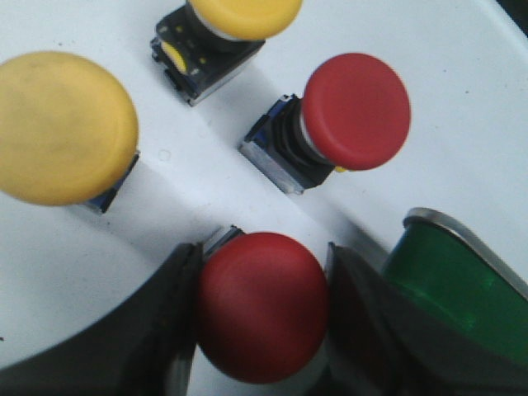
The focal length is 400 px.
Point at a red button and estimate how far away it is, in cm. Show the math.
Position in the image: (259, 318)
Edges: (194, 298), (327, 317)
Size in the image = √((327 - 194)² + (317 - 298)²) = 134 px
Physical size ≈ 3.6 cm
Distance = focal length × physical size / size in the image = 400 × 3.6 / 134 = 10.7 cm
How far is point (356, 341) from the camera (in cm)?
9.2
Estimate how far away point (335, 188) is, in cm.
20.9
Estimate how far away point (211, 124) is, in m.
0.19
